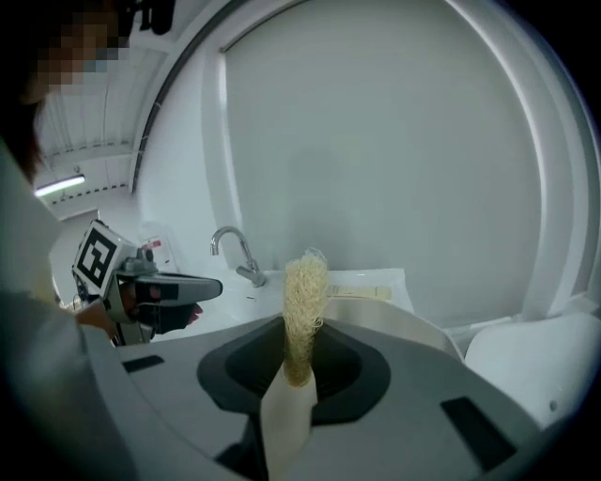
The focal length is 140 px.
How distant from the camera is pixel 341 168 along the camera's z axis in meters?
0.48

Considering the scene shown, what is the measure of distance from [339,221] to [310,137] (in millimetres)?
360

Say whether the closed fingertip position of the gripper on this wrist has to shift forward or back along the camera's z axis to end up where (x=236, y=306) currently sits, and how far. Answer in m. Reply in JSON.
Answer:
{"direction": "forward", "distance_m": 0.399}

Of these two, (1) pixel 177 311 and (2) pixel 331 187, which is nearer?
(1) pixel 177 311

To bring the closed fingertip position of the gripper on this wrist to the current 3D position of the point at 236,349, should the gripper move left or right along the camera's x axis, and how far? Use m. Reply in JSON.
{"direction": "left", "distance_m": 0.023}

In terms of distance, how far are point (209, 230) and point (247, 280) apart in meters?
0.35

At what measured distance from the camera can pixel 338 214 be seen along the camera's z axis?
0.54 meters

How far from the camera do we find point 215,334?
65 millimetres

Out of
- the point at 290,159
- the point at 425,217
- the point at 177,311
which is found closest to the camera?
the point at 177,311

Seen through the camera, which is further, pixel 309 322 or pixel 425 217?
pixel 425 217

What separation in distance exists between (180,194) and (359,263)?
1.11 m

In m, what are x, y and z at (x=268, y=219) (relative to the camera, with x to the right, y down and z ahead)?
(-0.156, -0.115, 0.689)

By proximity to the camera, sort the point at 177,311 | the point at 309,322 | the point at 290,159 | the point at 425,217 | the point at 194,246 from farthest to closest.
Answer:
the point at 194,246 → the point at 290,159 → the point at 425,217 → the point at 177,311 → the point at 309,322

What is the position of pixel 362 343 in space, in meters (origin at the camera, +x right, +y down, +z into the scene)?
(0.029, 0.047, 0.056)

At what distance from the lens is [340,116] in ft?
1.38

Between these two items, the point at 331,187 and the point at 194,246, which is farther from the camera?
the point at 194,246

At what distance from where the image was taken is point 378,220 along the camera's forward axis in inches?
18.93

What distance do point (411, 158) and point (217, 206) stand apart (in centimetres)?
84.7

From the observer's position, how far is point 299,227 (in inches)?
24.76

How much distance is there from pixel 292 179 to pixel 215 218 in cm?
41.5

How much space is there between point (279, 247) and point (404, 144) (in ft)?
2.23

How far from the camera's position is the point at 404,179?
40.2 cm

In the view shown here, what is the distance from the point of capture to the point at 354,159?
0.46m

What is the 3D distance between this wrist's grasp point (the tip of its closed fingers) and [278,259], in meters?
0.63

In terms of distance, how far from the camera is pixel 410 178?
15.41 inches

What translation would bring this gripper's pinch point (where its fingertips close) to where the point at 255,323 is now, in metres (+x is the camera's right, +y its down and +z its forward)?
(-0.024, 0.005, -0.015)

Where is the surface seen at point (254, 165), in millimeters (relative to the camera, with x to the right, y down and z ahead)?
(-226, -382, 638)
